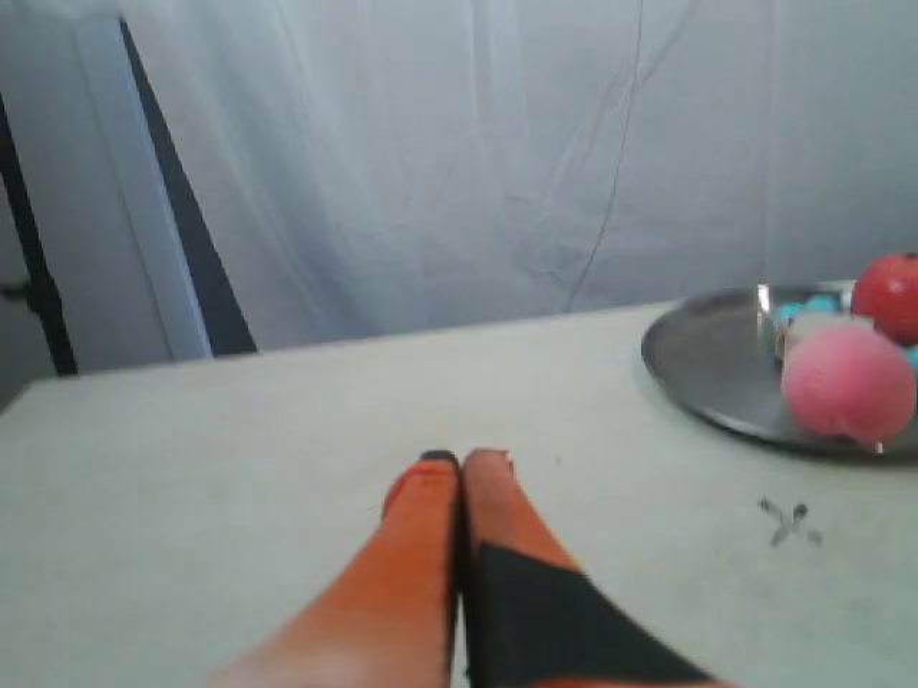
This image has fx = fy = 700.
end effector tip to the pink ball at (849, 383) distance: 40 cm
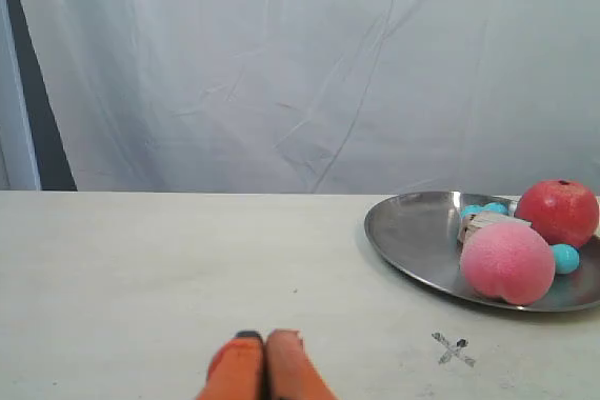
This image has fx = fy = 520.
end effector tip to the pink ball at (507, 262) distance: 40 cm
